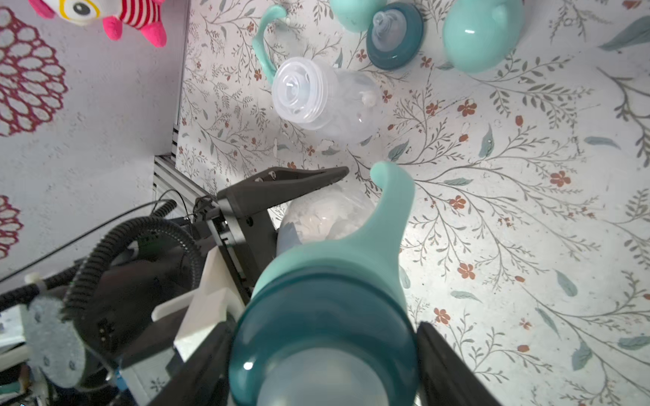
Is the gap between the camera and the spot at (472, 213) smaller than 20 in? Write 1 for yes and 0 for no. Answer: 1
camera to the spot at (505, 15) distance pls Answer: About 8.0 in
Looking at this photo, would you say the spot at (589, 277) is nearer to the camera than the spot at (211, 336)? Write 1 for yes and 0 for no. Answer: 0
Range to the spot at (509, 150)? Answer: About 9.9 in
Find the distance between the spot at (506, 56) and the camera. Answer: About 9.6 in
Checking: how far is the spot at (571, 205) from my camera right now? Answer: About 9.2 in
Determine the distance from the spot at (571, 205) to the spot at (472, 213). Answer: About 3.1 in
